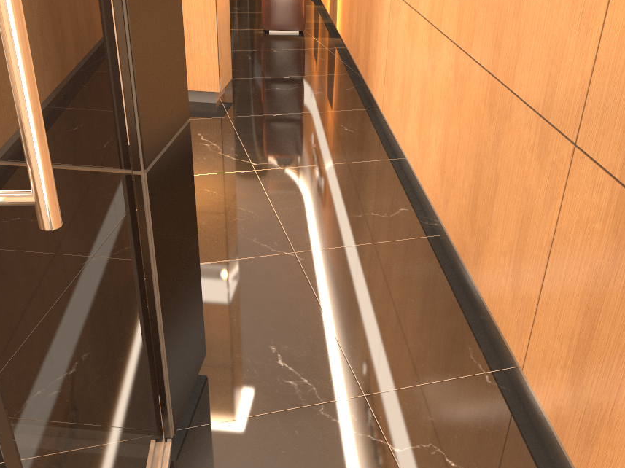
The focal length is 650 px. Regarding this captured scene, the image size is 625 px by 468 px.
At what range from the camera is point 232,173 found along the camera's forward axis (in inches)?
153

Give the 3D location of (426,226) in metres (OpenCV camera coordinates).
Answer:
(0.59, -0.04, 3.35)

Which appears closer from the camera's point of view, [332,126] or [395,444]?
[395,444]

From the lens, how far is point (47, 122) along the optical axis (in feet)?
3.07

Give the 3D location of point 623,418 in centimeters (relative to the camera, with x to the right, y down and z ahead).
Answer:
(78, 46, 159)

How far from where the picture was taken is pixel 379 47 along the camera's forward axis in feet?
15.4

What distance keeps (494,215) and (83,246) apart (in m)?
1.73

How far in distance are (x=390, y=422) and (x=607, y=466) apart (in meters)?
0.69

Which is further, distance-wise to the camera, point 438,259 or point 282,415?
point 438,259

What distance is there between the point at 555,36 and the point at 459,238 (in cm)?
115

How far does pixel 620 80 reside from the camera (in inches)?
62.0

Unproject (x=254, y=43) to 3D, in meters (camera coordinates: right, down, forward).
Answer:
(-0.61, -2.01, 6.86)

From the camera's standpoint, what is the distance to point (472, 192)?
2705 millimetres

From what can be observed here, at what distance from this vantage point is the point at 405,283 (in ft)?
9.40

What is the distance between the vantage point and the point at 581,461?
5.92 feet

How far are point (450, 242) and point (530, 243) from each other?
1.08 metres

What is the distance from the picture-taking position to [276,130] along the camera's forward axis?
4.54m

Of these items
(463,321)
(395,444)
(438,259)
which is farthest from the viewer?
(438,259)

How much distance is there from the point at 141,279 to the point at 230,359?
83cm

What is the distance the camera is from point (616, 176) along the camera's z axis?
5.26ft

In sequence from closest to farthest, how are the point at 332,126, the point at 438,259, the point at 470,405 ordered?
the point at 470,405 → the point at 438,259 → the point at 332,126

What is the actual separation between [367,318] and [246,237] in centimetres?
86

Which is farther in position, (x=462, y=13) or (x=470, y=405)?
(x=462, y=13)
